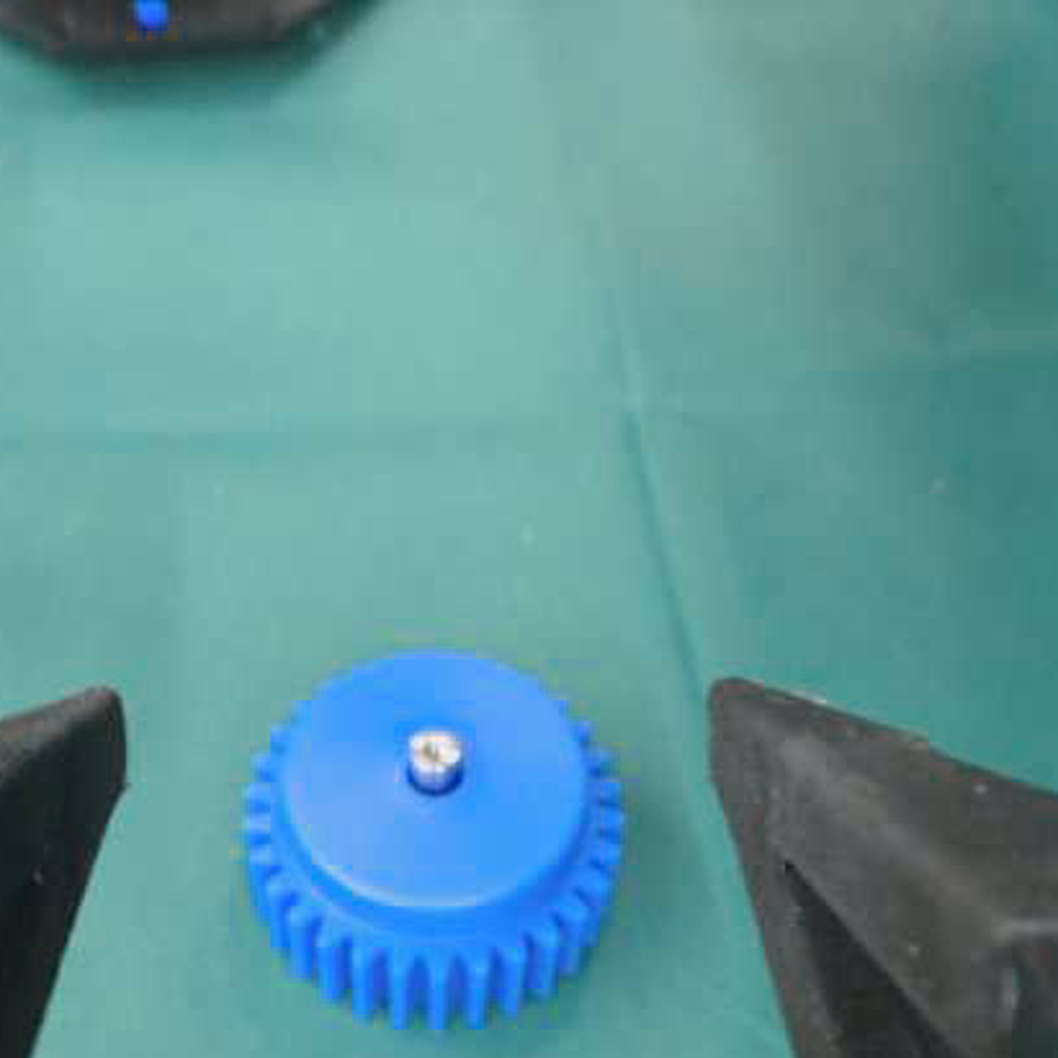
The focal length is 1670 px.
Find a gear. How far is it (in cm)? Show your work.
Position in the image: (431, 830)
Endpoints: (245, 840), (621, 840)
Span in the image = 621 - 245 = 376 px
Actual span ≈ 8.8 cm
Distance = focal length * actual span / span in the image = 1670 * 8.8 / 376 = 39.1 cm
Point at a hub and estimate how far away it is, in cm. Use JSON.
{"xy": [431, 758], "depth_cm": 37.7}
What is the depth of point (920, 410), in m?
0.502
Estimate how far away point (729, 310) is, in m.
0.528
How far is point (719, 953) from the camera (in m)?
0.398
